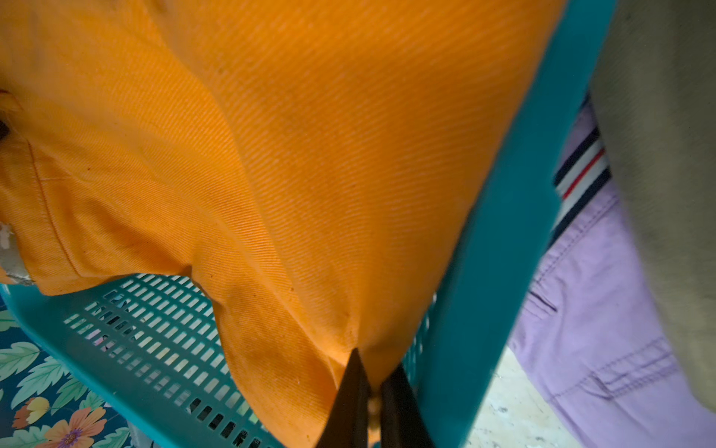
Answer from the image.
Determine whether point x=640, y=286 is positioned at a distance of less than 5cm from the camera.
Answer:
Nope
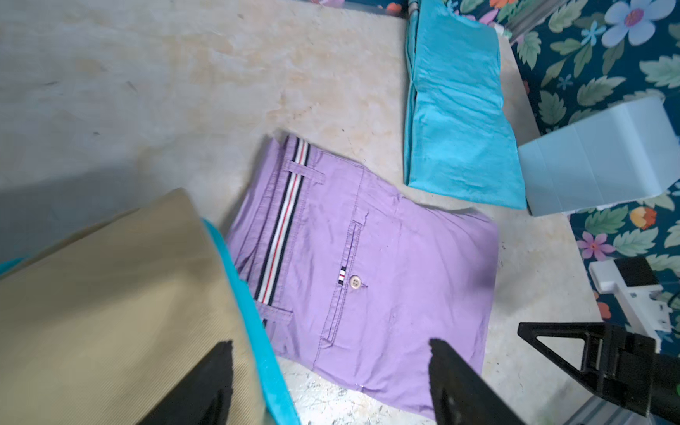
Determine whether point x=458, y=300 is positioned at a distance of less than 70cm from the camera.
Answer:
Yep
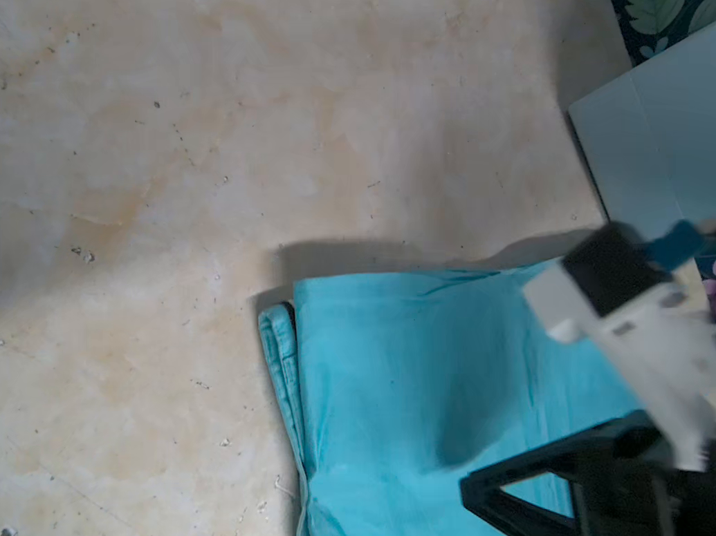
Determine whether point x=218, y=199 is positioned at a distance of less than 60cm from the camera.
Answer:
Yep
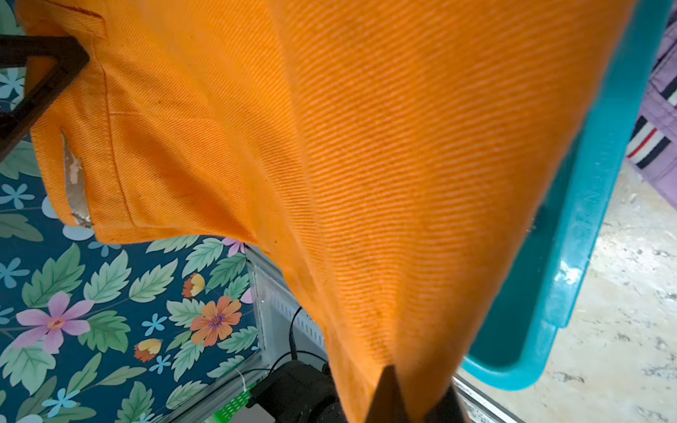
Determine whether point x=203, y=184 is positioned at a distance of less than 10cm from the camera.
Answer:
Nope
